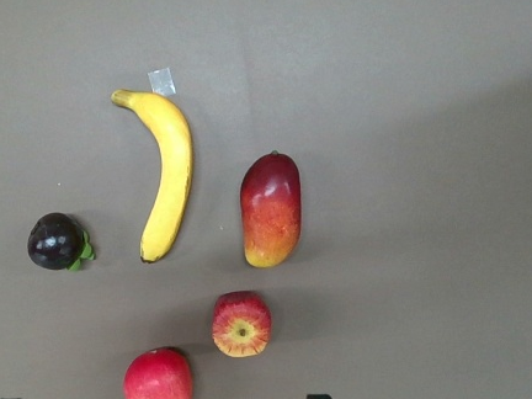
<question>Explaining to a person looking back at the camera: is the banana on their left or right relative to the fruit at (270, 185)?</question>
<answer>right</answer>
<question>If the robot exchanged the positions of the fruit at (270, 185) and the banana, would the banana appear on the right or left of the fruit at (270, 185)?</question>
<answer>right</answer>
